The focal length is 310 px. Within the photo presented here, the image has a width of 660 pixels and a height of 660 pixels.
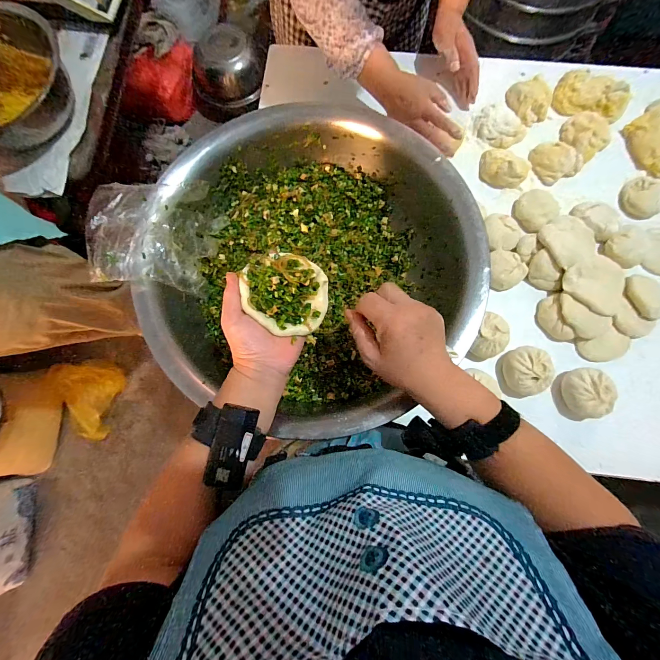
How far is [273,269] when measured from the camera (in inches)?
13.59

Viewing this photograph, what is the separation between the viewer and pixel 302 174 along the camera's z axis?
523 mm

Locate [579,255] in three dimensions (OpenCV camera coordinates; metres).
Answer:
(0.415, -0.123, 0.519)

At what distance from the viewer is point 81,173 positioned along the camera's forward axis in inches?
28.72

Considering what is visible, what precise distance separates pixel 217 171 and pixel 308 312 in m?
0.29

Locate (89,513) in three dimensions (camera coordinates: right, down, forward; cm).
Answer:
(-92.8, 71.0, 120.5)

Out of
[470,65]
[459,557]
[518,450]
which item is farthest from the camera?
[470,65]

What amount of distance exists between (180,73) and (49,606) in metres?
2.18

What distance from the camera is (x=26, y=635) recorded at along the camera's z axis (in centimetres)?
107.9

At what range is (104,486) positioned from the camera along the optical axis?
4.019 feet

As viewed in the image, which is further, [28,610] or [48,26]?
[28,610]

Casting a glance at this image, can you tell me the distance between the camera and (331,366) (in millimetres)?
434

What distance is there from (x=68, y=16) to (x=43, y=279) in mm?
646

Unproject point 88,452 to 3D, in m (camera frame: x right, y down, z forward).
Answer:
(-0.905, 0.461, 1.171)

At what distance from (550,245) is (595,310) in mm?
127

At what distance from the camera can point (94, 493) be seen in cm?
121.1

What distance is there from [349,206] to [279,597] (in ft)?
1.68

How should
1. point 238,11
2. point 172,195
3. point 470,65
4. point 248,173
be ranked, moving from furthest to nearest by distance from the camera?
point 238,11 > point 470,65 > point 248,173 > point 172,195

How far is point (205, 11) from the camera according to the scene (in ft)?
4.62

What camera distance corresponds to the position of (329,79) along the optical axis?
64.3cm

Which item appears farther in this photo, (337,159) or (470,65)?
(470,65)

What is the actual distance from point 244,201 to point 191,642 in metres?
0.52

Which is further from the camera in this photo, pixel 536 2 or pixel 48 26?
pixel 536 2
